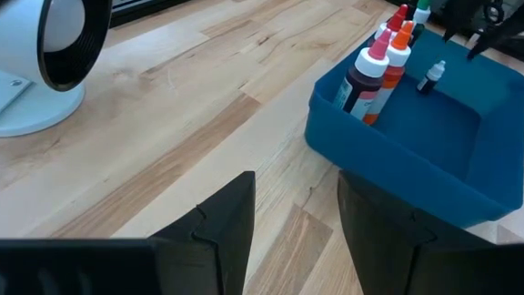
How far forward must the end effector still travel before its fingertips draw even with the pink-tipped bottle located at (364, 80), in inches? 6.6 in.
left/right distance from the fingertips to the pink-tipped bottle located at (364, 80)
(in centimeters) 7.2 cm right.
